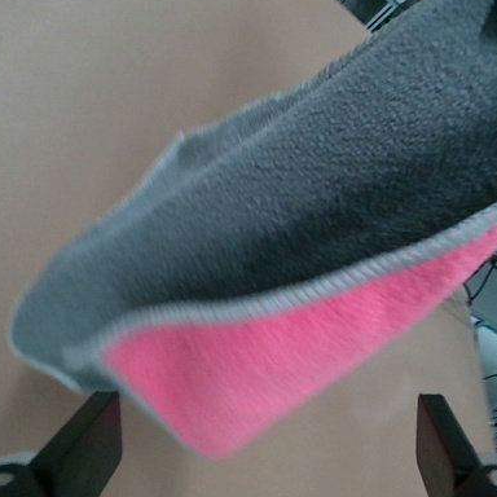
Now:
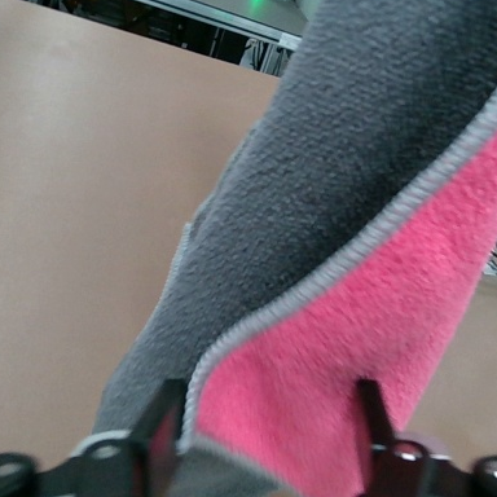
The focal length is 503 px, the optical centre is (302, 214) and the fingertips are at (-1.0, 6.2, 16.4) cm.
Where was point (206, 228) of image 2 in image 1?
[196, 181]
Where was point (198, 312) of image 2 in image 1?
[159, 249]
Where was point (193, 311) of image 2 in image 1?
[156, 243]
